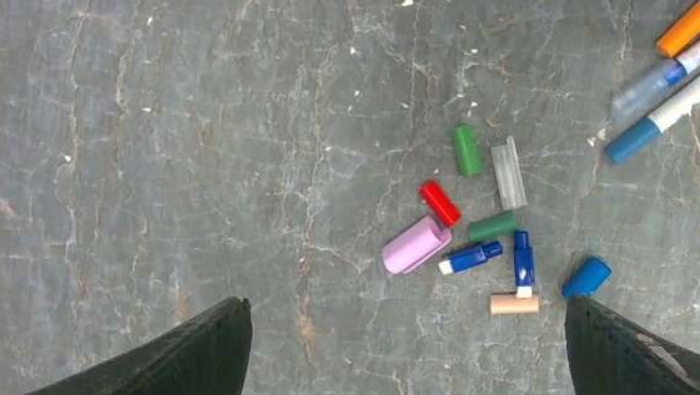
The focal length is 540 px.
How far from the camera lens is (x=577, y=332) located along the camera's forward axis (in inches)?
5.05

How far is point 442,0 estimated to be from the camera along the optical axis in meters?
0.329

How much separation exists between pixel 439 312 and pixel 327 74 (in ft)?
0.567

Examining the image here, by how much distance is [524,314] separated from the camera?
337mm

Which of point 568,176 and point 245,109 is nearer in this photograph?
point 568,176

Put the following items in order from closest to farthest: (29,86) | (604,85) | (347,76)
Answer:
1. (604,85)
2. (347,76)
3. (29,86)

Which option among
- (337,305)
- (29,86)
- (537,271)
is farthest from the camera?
(29,86)

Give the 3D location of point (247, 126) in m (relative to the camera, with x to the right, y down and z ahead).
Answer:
(-0.068, -0.047, 0.380)

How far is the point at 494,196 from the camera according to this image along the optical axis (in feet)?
1.097

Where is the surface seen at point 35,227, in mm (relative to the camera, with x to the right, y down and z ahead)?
(-243, 25, 447)

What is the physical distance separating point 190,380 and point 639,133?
11.03 inches

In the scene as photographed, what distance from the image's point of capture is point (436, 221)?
347 millimetres

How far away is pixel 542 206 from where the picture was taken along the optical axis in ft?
1.069

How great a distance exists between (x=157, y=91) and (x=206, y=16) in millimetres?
63

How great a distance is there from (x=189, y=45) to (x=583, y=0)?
254 mm

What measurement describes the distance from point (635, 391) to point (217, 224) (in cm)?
33.8

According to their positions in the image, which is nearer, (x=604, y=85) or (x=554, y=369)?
(x=604, y=85)

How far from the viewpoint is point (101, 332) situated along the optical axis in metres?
0.443

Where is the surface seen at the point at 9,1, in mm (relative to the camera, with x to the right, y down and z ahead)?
(-240, -138, 424)

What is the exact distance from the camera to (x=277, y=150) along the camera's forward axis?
37.6cm

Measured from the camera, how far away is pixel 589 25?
305 millimetres

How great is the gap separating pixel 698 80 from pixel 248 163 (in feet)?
0.928
